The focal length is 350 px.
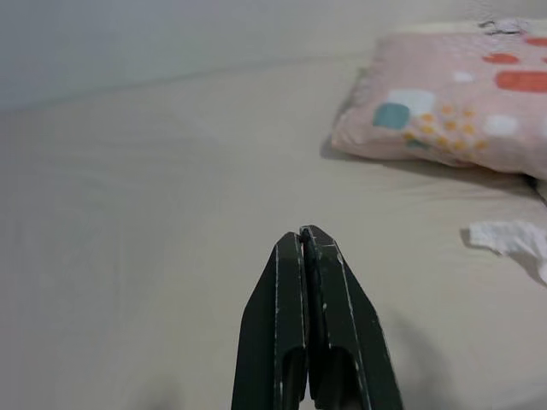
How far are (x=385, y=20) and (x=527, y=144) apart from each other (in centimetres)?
58.3

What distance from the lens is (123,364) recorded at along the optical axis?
40.8cm

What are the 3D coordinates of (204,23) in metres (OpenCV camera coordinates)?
(-0.170, -0.428, 0.825)

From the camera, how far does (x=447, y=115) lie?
509 mm

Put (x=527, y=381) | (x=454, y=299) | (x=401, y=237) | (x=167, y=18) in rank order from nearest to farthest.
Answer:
(x=527, y=381)
(x=454, y=299)
(x=401, y=237)
(x=167, y=18)

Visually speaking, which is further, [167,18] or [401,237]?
[167,18]

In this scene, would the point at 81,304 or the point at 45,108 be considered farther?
the point at 45,108

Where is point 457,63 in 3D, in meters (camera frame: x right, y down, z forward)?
(0.292, -0.225, 0.557)

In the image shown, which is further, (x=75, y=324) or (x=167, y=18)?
(x=167, y=18)

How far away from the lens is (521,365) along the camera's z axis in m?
0.375

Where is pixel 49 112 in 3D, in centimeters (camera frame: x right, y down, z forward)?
(-54.6, -22.0, 83.7)

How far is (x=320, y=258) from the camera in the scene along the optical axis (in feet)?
0.273

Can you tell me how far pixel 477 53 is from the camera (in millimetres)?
574

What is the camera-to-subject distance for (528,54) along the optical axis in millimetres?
557

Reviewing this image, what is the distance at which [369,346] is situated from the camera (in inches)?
2.61

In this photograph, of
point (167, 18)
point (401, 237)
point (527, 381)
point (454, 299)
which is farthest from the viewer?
point (167, 18)

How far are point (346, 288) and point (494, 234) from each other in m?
0.480

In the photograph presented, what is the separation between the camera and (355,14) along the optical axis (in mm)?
875

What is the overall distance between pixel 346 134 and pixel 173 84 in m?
0.509

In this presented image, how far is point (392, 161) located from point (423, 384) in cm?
34.9

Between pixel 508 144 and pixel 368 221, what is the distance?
221 millimetres

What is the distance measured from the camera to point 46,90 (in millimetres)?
856

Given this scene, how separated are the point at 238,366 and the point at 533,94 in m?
0.595
